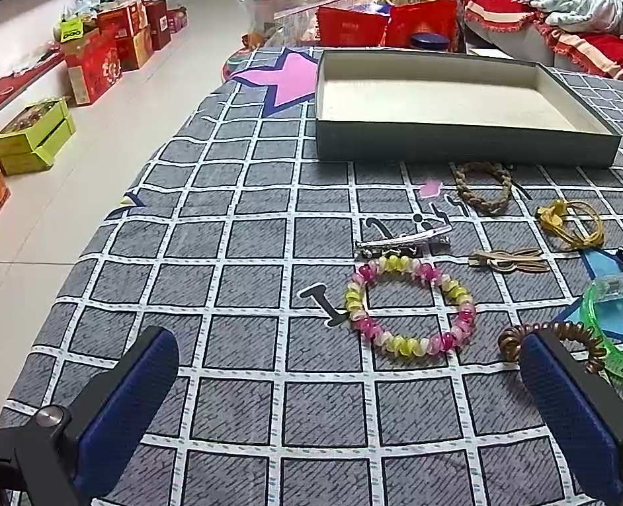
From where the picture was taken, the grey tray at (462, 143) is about thirty-one centimetres away.
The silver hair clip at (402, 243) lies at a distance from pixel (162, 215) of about seventeen centimetres.
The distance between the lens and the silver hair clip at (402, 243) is twenty-five centimetres.
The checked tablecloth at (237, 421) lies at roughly seventeen centimetres from the camera.
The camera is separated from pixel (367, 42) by seventy-nine centimetres.
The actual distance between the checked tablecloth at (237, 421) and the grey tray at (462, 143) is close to twenty-six centimetres.
